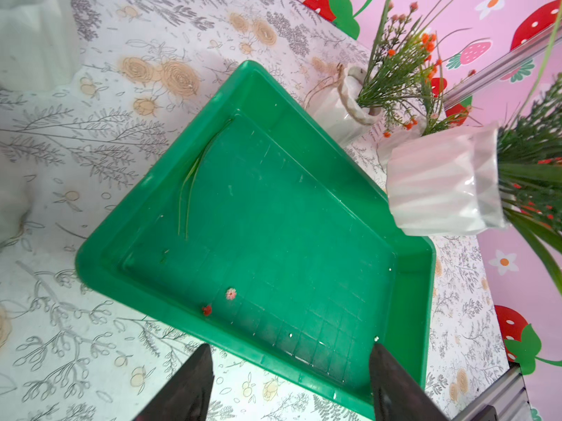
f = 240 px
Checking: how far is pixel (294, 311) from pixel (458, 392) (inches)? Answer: About 15.1 inches apart.
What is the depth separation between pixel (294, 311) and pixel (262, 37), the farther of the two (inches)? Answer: 3.6 inches, approximately.
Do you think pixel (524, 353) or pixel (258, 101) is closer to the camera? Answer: Pixel (258, 101) is closer.
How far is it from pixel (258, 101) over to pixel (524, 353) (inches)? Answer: It comes to 31.6 inches.
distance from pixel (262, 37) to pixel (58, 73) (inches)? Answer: Best guess: 10.2 inches.
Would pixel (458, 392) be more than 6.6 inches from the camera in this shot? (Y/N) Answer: Y
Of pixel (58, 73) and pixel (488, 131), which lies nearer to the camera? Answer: Pixel (488, 131), it seems.
